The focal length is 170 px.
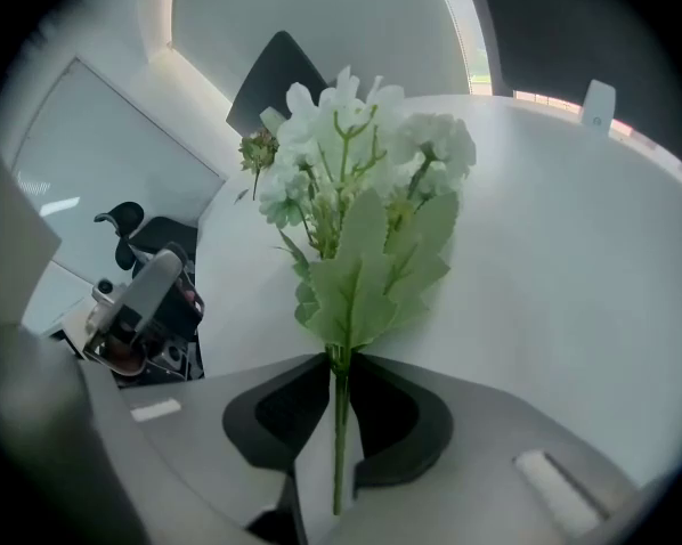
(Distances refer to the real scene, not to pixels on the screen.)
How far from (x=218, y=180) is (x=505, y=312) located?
4.805 feet

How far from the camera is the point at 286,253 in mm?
202

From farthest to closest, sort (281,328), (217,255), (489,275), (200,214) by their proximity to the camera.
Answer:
(200,214), (217,255), (281,328), (489,275)

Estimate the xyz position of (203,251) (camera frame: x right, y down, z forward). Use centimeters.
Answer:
(-44.6, -6.7, 47.6)

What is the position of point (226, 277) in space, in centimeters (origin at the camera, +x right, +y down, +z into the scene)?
(-20.3, 1.0, 27.5)

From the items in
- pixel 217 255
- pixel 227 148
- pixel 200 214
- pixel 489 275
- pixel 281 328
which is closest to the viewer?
pixel 489 275

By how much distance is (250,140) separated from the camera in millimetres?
386

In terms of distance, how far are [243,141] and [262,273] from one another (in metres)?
0.456

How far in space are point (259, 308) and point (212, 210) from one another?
2.851 feet

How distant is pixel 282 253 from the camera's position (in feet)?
0.679

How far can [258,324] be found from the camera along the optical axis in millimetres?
178

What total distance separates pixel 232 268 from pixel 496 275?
1.130ft

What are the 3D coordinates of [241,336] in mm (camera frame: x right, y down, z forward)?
(-121, 78, 187)

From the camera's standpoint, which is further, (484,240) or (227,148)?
(227,148)

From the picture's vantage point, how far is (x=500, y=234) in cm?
8.7

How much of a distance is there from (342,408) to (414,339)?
0.062 metres

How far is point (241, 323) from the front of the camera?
19.7cm

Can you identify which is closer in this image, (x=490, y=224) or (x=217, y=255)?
(x=490, y=224)

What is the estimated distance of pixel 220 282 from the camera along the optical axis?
0.927 feet

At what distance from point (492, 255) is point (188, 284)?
0.276 m

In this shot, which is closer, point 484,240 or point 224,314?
point 484,240

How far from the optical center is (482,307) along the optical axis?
0.080 meters

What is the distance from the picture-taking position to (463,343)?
8.0 cm
